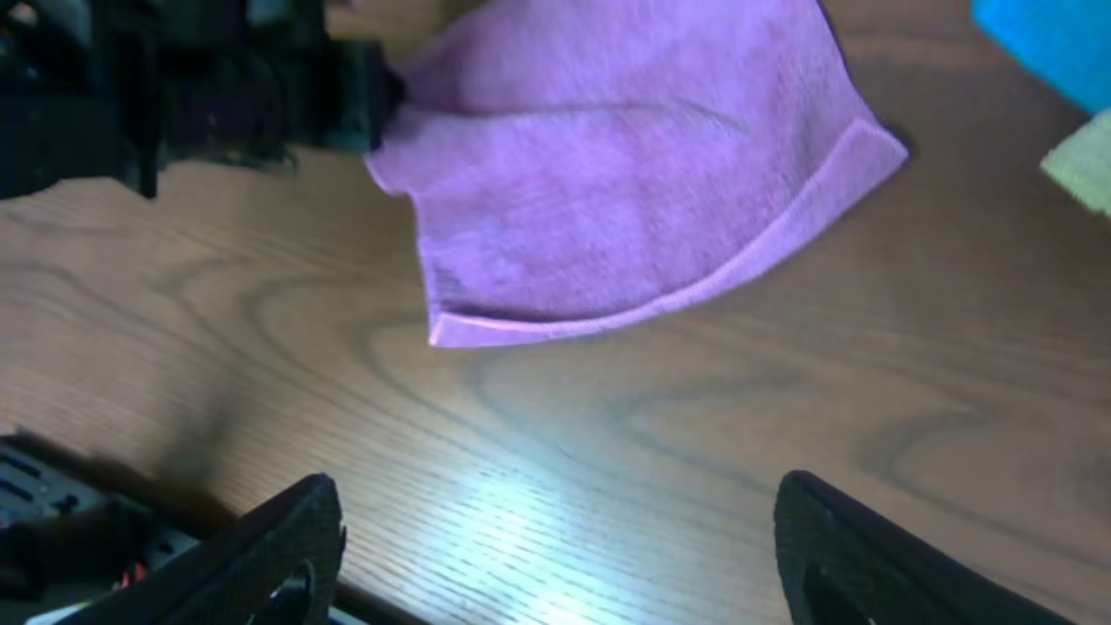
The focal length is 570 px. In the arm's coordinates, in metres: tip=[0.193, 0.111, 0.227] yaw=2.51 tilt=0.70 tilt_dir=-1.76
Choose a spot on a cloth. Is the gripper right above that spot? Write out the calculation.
Cloth: at (637, 139)
Where the gripper would land: (695, 449)
Error right in the image ≈ -0.026 m
Error up in the image ≈ 0.188 m
Image right, in the arm's axes = (cos(yaw), sin(yaw)) = (cos(2.51), sin(2.51)) = (-0.807, 0.590)
Image up, in the arm's axes = (-sin(yaw), cos(yaw)) = (-0.590, -0.807)
Move = error right × image right + error up × image up = -0.026 × (-0.807, 0.590) + 0.188 × (-0.590, -0.807) = (-0.090, -0.167) m
Target = tip + move = (0.193, 0.111) + (-0.090, -0.167) = (0.103, -0.056) m
Length of the move = √((-0.090)² + (-0.167)²) = 0.190 m
Lined up (within 0.02 m)? 0.190 ≥ 0.02, so no
